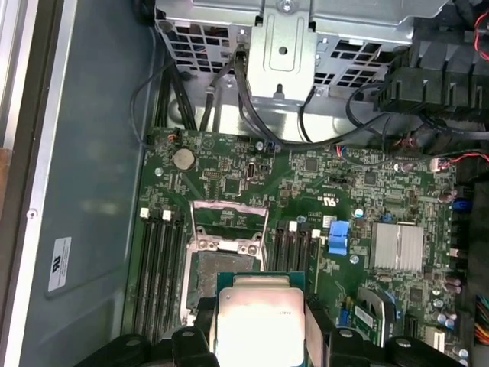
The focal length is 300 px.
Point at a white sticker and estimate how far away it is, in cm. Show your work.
Pixel: (58, 264)
Endpoints: (56, 289), (63, 238)
Apparent size = √((63 - 56)² + (289 - 238)²) = 51 px
True size ≈ 3.0 cm
Distance from the camera = focal length · true size / apparent size = 300 · 3.0 / 51 = 17.6 cm
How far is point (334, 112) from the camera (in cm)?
31.3
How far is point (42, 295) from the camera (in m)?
0.163
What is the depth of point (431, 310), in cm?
28.2
